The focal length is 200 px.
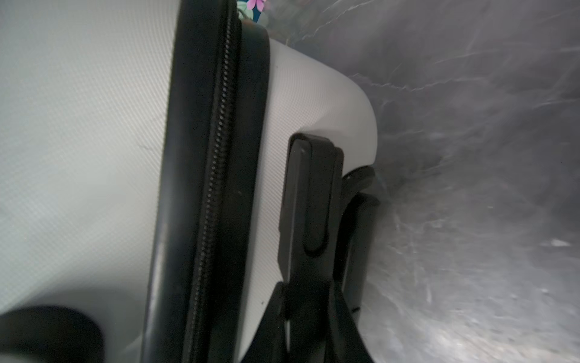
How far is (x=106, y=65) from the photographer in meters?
0.069

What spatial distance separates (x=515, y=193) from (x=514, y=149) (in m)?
0.026

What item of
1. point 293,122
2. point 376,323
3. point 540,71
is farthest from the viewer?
point 376,323

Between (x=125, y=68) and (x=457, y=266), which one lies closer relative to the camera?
(x=125, y=68)

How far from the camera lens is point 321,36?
10.83 inches

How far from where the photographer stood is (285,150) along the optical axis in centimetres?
8.7

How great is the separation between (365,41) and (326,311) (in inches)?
9.44

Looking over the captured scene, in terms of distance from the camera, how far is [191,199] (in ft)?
0.224

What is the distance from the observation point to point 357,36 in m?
0.229

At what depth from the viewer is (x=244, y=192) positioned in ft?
0.266

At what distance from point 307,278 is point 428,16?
214 millimetres

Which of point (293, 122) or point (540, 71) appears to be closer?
point (293, 122)

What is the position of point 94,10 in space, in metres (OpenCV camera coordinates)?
(-0.070, -0.051, 0.068)

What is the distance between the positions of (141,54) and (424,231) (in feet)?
0.682

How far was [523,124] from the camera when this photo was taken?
0.128 m

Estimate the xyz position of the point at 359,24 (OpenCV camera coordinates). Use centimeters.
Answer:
(6.2, -15.8, 22.7)

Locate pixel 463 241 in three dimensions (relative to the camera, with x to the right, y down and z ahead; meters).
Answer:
(0.120, 0.046, 0.152)

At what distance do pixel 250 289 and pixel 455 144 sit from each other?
0.557 ft

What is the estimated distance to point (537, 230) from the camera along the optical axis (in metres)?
0.123

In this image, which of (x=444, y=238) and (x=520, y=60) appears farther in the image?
(x=444, y=238)

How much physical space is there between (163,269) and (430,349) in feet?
0.699

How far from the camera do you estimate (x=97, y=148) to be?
0.069 m

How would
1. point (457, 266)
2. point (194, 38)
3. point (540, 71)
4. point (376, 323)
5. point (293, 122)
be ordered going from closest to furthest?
point (194, 38) < point (293, 122) < point (540, 71) < point (457, 266) < point (376, 323)
